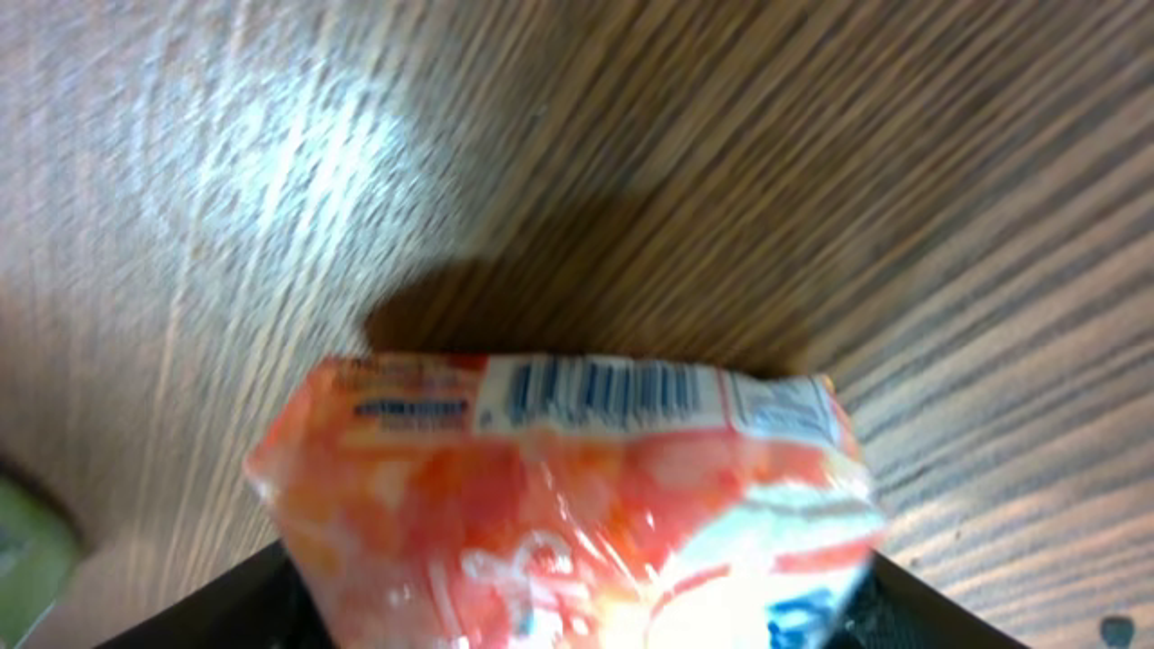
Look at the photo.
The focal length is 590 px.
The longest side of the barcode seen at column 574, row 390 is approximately 1.0in.
